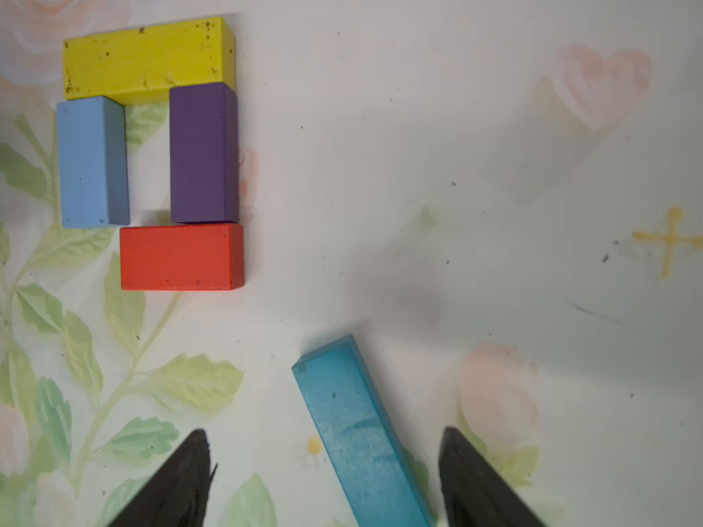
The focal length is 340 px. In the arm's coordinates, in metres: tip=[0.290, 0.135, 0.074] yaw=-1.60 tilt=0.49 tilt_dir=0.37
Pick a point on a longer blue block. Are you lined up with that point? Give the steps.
Longer blue block: pixel (359, 435)
Where the gripper would land: (350, 370)
Error right in the picture: about 0.005 m
Error up in the picture: about -0.026 m
Picture right, in the arm's axes = (cos(yaw), sin(yaw)) = (cos(-1.60), sin(-1.60)) = (-0.029, -1.000)
Picture up, in the arm's axes = (-sin(yaw), cos(yaw)) = (1.000, -0.029)
Move = error right * picture right + error up * picture up = 0.005 * (-0.029, -1.000) + (-0.026) * (1.000, -0.029) = (-0.026, -0.004) m
Goal = tip + move = (0.290, 0.135) + (-0.026, -0.004) = (0.264, 0.131) m
Distance to move = sqrt((-0.026)^2 + (-0.004)^2) = 0.026 m
Lined up (within 0.02 m)? 0.026 >= 0.02, so no
